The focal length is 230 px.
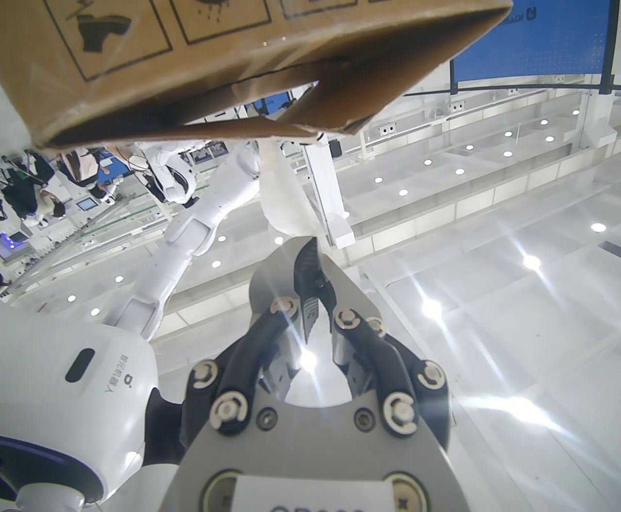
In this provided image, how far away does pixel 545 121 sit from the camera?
5501 millimetres

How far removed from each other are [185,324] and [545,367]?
7.140m

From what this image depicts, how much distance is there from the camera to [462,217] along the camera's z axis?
569.7 centimetres

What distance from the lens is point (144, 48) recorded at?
76mm

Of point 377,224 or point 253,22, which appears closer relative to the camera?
point 253,22

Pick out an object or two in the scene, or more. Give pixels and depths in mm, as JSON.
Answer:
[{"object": "box", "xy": [194, 63], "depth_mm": 84}]

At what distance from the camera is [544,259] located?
13.491 ft

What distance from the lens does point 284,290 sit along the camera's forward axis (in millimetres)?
102

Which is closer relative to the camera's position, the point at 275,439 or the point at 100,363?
the point at 275,439

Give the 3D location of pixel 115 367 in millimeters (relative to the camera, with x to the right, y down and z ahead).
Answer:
(-376, 208, 408)

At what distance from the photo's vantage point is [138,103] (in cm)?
8.9

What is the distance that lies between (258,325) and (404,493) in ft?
0.205

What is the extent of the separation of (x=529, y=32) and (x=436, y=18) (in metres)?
2.591

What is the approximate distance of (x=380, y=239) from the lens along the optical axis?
594.1 cm

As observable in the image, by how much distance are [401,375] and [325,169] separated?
5843 millimetres

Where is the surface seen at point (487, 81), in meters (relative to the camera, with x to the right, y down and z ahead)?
(1.612, -1.653, 2.031)

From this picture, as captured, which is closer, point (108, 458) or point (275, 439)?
point (275, 439)

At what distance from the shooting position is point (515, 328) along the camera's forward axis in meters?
3.591
